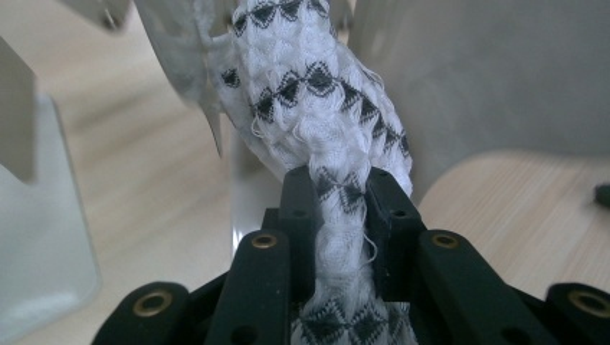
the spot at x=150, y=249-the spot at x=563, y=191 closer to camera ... the spot at x=150, y=249
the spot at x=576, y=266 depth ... 17 centimeters
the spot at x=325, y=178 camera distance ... 9 centimeters
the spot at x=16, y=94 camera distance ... 15 centimeters
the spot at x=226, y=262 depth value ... 16 centimeters
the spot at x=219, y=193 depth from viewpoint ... 17 centimeters
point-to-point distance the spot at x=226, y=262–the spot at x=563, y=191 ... 21 centimeters
